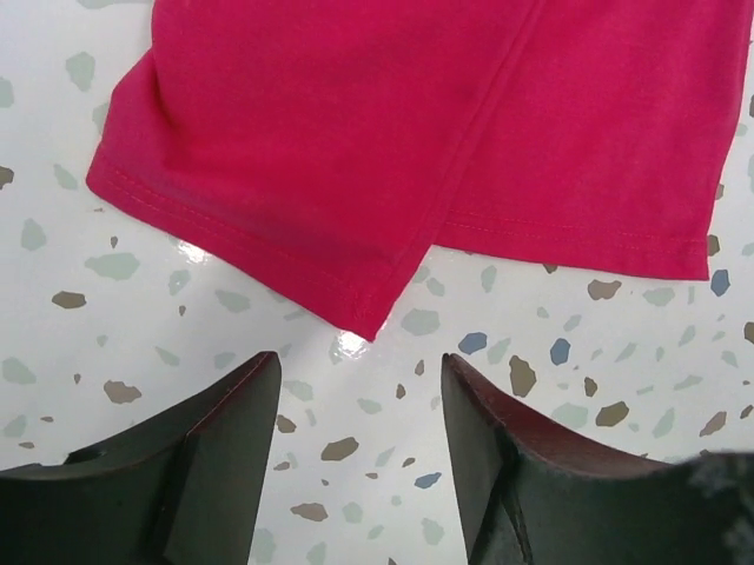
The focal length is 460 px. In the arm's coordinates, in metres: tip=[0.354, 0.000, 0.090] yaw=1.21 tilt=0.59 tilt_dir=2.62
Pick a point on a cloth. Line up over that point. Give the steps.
Cloth: pixel (312, 140)
Where the gripper would land: (348, 296)
Offset right in the picture ≈ -0.015 m
Offset up in the picture ≈ 0.071 m
Picture right, in the arm's axes = (cos(yaw), sin(yaw)) = (cos(1.21), sin(1.21)) = (0.353, 0.936)
Picture up, in the arm's axes = (-sin(yaw), cos(yaw)) = (-0.936, 0.353)
Move = offset right * picture right + offset up * picture up = -0.015 * (0.353, 0.936) + 0.071 * (-0.936, 0.353) = (-0.072, 0.011) m
New position = tip + move = (0.354, 0.000) + (-0.072, 0.011) = (0.282, 0.011) m
Distance to move = sqrt((-0.072)^2 + 0.011^2) = 0.073 m
Lined up before the move (within 0.02 m)? 0.073 >= 0.02, so no
